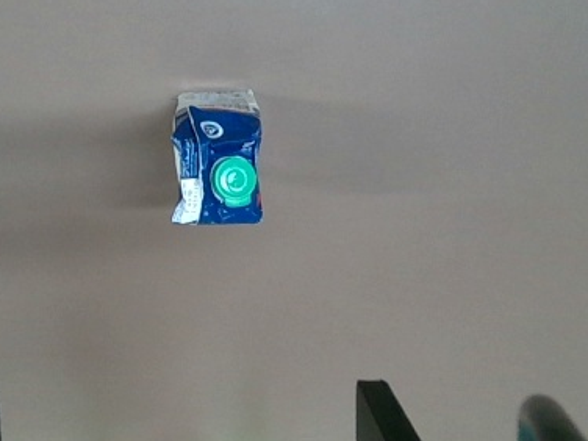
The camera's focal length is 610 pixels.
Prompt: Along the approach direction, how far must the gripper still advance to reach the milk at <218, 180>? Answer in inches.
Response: 10.7

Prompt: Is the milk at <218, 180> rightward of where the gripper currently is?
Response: yes

